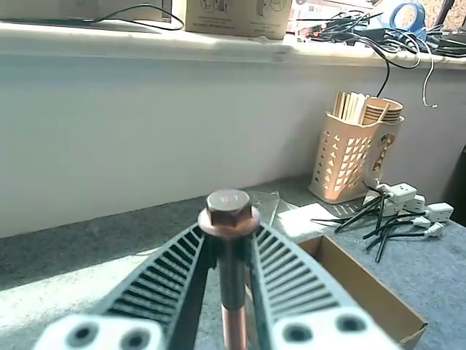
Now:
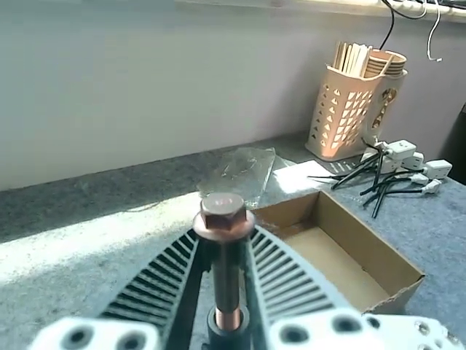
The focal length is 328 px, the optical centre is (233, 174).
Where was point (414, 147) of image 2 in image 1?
[415, 190]
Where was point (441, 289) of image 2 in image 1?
[446, 337]
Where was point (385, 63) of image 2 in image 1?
[382, 111]
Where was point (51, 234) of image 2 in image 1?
[63, 278]
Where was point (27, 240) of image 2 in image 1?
[40, 284]
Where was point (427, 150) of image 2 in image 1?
[429, 192]
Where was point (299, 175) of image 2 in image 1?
[303, 218]
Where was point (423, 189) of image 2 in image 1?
[425, 233]
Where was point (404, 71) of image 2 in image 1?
[401, 118]
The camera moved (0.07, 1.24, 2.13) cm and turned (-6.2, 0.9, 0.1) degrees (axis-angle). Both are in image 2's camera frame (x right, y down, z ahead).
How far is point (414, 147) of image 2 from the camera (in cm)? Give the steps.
Match in image 1: (415, 190)
Lens distortion: small
Corrected for the turn = (415, 190) rotated by (6.2, -0.9, -0.1) degrees = (408, 154)
Disparity in y = 154 - 147 = 7 px, too small to triangulate
Depth by eye ≈ 59.5 cm
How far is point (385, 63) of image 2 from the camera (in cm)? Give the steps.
Match in image 1: (382, 111)
Lens distortion: small
Corrected for the turn = (382, 111) rotated by (6.2, -0.9, -0.1) degrees = (380, 74)
Disparity in y = 74 - 63 = 11 px
Pixels from centre = 74 - 174 = -100 px
Depth = (focal length · move down - pixels from centre · move ahead) / disparity = (328 · 1.24 - (-100) · 2.13) / 11 = (406.72 - (-213)) / 11 = 619.72 / 11 = 56.3 cm
